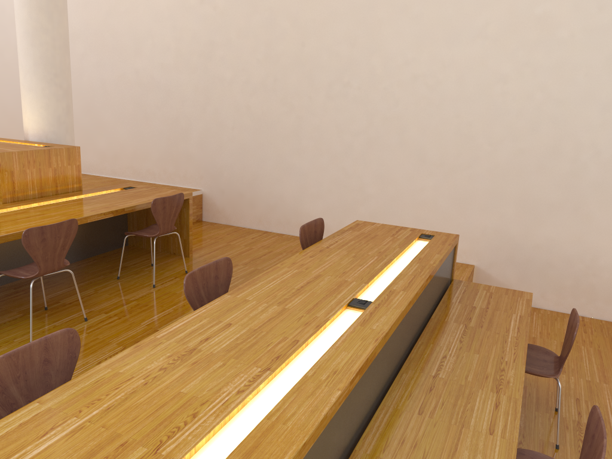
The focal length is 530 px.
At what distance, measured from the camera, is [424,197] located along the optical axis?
17.0 ft

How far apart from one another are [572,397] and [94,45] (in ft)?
20.5

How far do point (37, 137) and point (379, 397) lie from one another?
4062 mm

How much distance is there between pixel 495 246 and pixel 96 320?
3538 millimetres

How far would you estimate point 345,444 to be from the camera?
1.81 metres

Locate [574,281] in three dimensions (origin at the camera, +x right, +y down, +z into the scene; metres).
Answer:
(2.42, 0.47, 4.78)

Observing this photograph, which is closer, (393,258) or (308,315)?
(308,315)

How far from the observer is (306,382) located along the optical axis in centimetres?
168

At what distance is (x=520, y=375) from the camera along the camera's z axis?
2.44 metres

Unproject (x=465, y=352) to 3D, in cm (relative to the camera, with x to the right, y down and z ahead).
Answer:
(79, 61, 263)

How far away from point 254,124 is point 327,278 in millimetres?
3493

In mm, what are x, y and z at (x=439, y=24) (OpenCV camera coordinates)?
(1214, -1861, 4817)

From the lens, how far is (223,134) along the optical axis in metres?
5.99

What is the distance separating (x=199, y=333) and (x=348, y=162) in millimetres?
3714

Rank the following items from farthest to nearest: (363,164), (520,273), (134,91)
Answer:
(134,91), (363,164), (520,273)

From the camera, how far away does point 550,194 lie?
4.72 m

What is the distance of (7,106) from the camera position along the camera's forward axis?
733cm

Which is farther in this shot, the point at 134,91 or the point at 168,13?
the point at 134,91

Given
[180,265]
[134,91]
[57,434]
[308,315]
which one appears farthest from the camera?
[134,91]

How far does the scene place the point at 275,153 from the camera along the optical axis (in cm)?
577

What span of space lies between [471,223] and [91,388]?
4.15m

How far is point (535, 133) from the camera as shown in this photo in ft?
15.3

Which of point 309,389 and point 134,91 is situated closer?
point 309,389
